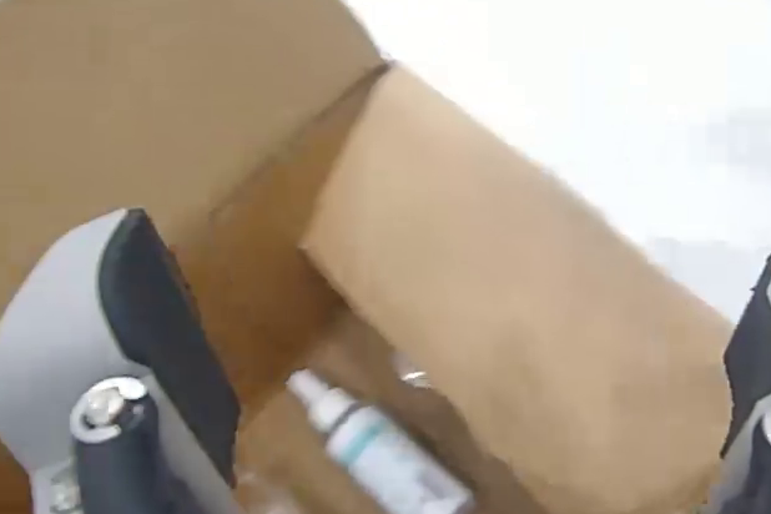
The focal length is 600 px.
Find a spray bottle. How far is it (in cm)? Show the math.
Pixel: (389, 458)
Edge pixels: (350, 477), (399, 425)
Span in the image = √((399 - 350)² + (477 - 425)²) = 71 px
Actual span ≈ 4.1 cm
Distance = focal length · actual span / span in the image = 600 · 4.1 / 71 = 34.6 cm
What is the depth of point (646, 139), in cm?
44.2
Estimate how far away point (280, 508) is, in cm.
38.1
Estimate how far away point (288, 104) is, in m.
0.297
